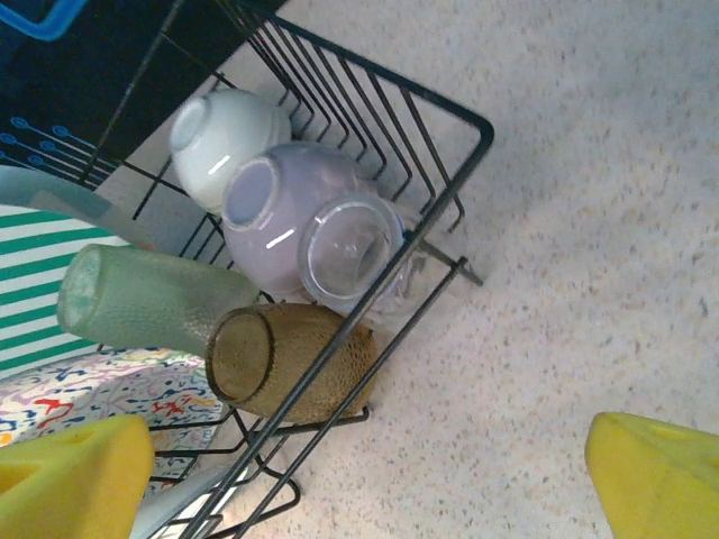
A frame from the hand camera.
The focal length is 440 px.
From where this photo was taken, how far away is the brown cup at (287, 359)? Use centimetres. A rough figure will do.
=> 22
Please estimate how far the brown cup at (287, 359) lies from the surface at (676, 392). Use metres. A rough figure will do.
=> 0.18
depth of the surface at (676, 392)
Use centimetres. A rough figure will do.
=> 20
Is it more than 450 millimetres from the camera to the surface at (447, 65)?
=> no
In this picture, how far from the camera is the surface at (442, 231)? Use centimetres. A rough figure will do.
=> 29
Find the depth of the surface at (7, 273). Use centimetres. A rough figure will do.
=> 26
